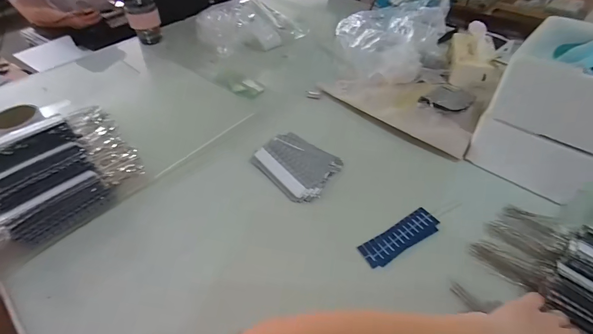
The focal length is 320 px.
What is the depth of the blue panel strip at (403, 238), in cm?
48.4
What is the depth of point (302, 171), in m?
0.581
